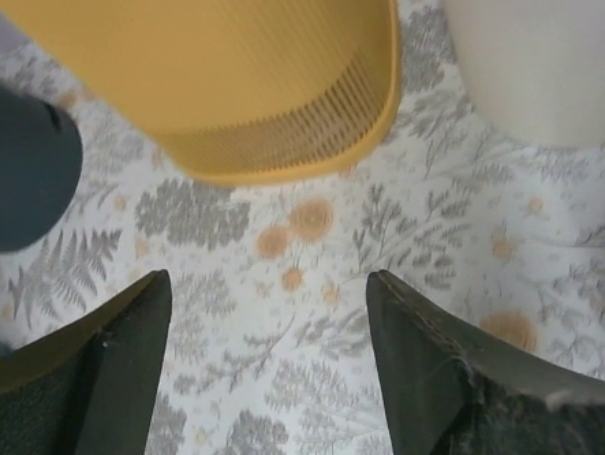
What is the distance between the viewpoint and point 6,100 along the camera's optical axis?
0.51 m

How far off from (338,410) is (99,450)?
357 millimetres

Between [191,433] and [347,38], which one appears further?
[191,433]

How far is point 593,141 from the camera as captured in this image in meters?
0.40

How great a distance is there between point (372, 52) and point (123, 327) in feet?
1.17

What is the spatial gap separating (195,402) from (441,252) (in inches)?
9.65

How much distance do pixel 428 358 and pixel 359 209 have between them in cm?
37.0

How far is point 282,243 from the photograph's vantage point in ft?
1.57

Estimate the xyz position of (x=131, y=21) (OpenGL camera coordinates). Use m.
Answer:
(-0.099, 0.119, -0.301)

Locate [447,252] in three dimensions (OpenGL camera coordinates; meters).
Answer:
(0.113, -0.019, -0.429)

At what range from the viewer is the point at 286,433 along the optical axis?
1.419 feet

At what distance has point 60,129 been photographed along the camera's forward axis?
1.879ft

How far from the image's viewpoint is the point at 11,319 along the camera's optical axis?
558 mm

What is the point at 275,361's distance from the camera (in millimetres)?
451

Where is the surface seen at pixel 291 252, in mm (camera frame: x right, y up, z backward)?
(-10, -21, -472)

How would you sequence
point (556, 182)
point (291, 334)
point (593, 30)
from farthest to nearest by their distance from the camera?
point (291, 334) > point (556, 182) > point (593, 30)

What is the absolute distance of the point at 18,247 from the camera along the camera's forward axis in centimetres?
57.4

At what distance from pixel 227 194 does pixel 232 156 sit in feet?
0.20

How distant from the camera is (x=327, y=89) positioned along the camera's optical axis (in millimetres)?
389

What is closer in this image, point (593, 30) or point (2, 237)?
point (593, 30)

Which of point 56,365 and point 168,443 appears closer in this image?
point 56,365

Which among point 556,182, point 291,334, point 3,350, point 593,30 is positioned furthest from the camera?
point 3,350

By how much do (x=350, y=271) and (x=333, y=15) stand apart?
20.3cm
